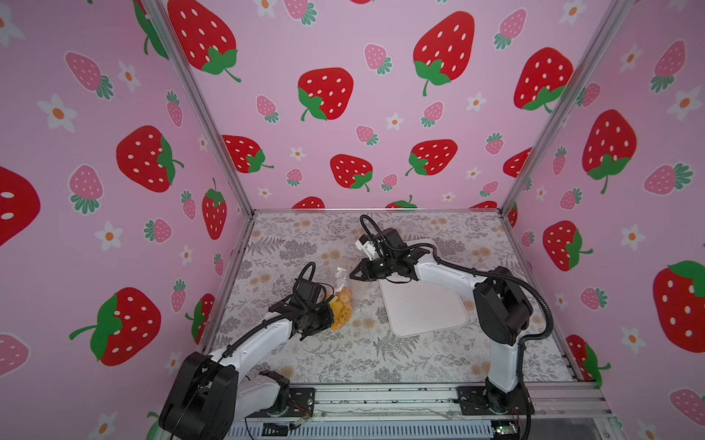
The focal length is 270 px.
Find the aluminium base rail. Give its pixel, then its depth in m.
(562, 411), 0.744 m
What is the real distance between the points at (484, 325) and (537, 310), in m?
0.547
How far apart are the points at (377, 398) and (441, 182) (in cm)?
85.8
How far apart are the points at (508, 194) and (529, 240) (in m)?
0.237
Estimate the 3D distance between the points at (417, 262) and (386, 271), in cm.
14.1
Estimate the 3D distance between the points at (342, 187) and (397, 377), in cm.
76.4
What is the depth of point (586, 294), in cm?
81.6
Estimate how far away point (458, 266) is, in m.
0.598
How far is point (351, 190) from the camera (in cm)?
119.0
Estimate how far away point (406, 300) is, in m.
0.960
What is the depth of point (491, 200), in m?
1.237
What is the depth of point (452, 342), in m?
0.867
